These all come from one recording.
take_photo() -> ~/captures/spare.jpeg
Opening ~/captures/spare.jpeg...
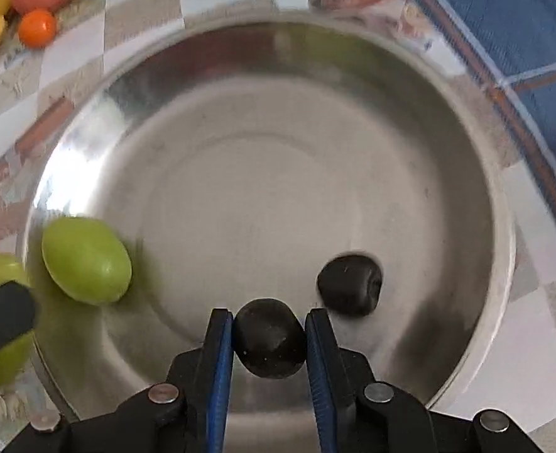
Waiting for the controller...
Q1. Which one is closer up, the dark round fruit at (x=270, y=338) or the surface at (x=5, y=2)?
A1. The dark round fruit at (x=270, y=338).

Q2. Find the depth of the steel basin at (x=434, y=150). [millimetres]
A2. Roughly 165 millimeters.

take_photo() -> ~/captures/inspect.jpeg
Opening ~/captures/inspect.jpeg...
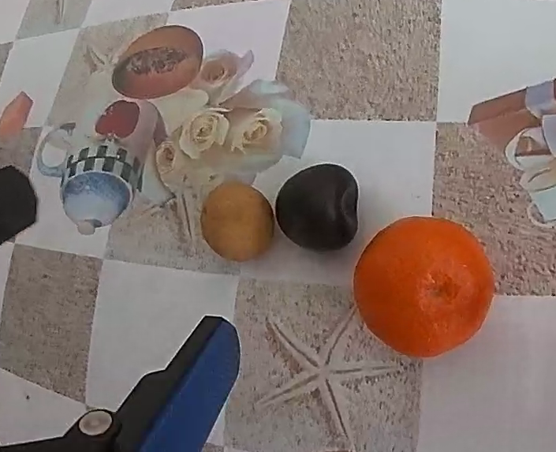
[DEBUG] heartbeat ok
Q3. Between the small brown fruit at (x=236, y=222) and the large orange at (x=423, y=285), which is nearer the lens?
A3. The large orange.

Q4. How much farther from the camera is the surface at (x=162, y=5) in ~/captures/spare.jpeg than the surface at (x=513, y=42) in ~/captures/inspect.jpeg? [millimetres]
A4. 95 millimeters.

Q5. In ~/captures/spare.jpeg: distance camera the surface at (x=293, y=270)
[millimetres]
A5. Roughly 174 millimeters.

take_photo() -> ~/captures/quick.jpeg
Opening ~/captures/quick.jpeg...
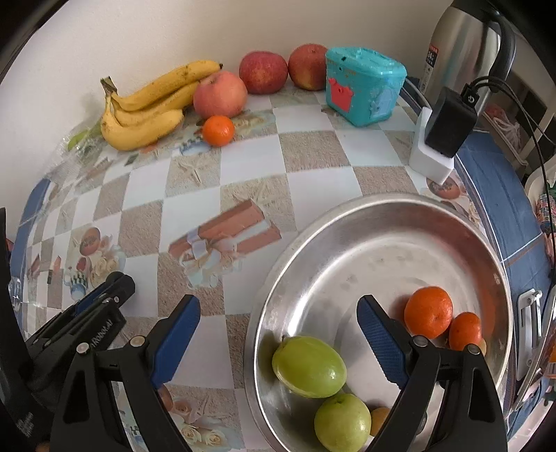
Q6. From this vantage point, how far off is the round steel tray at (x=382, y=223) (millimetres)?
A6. Roughly 153 millimeters.

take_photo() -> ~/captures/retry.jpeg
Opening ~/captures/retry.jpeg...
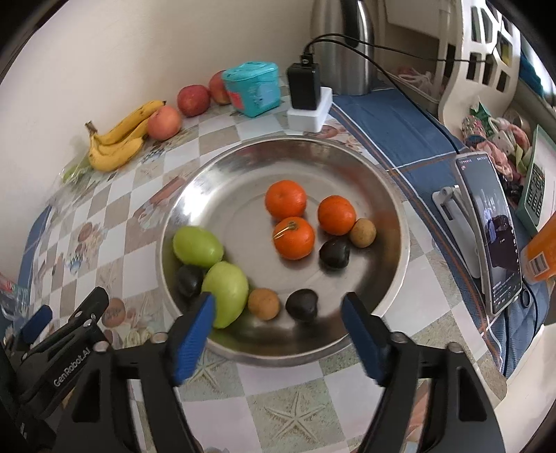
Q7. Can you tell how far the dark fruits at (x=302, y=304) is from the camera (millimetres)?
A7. Roughly 156 millimeters.

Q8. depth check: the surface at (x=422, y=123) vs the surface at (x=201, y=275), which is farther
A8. The surface at (x=422, y=123).

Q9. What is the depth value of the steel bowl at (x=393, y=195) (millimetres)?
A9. Roughly 169 millimeters.

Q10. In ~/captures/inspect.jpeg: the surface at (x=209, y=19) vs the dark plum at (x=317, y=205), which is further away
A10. The surface at (x=209, y=19).

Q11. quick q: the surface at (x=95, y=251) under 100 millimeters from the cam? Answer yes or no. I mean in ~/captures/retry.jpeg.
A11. No.

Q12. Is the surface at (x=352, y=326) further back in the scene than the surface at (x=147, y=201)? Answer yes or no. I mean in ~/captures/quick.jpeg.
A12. No.

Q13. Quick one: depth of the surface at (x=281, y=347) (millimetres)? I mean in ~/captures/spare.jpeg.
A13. Roughly 112 millimeters.

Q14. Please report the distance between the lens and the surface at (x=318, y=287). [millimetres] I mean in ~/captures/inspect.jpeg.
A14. Roughly 162 millimeters.

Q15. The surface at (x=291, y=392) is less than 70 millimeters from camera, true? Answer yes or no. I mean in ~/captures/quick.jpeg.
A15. No.

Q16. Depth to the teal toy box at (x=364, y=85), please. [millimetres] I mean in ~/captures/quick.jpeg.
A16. Roughly 165 millimeters.

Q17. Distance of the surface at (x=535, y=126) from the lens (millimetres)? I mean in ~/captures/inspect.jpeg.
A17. Roughly 148 millimeters.

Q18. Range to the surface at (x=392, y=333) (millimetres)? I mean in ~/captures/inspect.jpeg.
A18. Roughly 126 millimeters.

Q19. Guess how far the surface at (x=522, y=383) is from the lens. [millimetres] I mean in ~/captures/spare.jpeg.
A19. Roughly 136 millimeters.

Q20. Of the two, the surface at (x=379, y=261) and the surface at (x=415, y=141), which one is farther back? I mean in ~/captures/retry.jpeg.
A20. The surface at (x=415, y=141).

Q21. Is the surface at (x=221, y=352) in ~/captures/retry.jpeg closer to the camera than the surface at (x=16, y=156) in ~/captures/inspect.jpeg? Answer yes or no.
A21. Yes.

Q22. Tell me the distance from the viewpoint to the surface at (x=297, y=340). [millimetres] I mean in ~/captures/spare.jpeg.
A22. Roughly 115 millimeters.

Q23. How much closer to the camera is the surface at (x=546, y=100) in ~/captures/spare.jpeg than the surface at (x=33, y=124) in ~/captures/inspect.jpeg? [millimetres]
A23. 63 millimeters.

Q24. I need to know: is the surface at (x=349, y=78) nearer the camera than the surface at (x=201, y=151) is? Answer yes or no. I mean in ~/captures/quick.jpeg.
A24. Yes.

